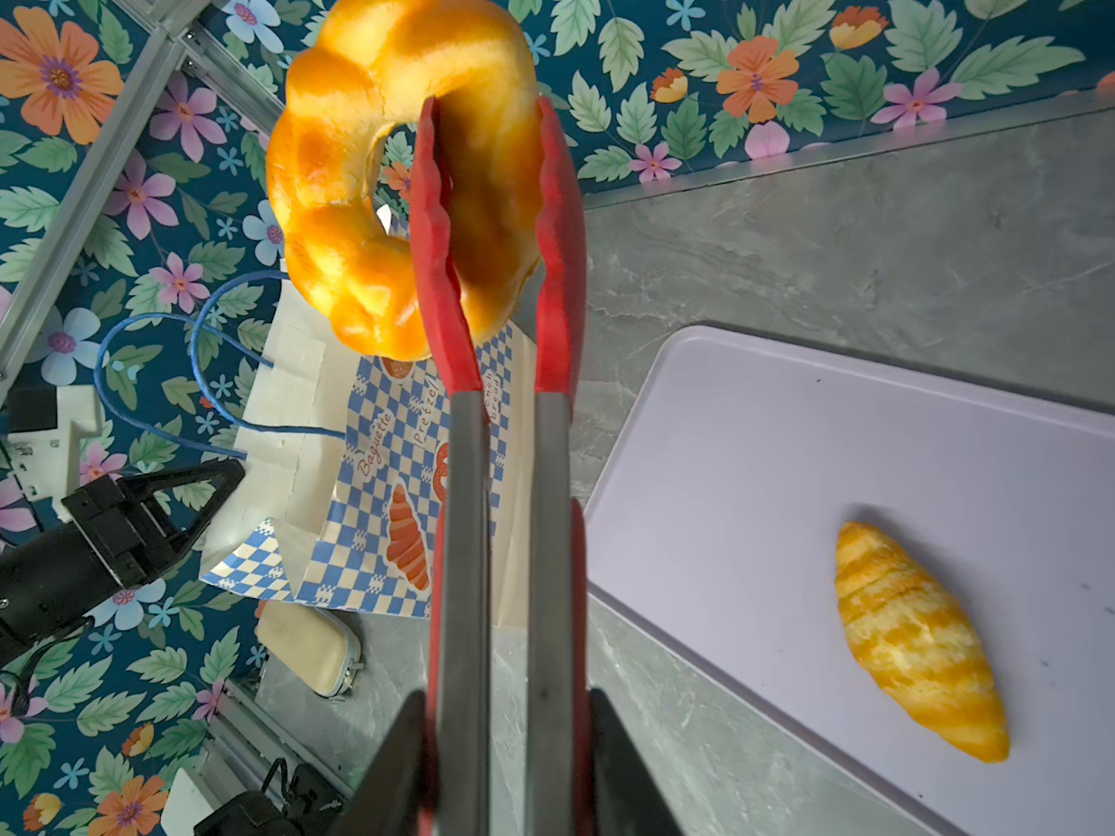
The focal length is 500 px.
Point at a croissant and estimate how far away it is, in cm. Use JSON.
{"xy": [912, 640], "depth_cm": 30.6}
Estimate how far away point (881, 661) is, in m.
0.319
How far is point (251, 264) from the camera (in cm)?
73.2
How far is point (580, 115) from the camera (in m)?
0.575
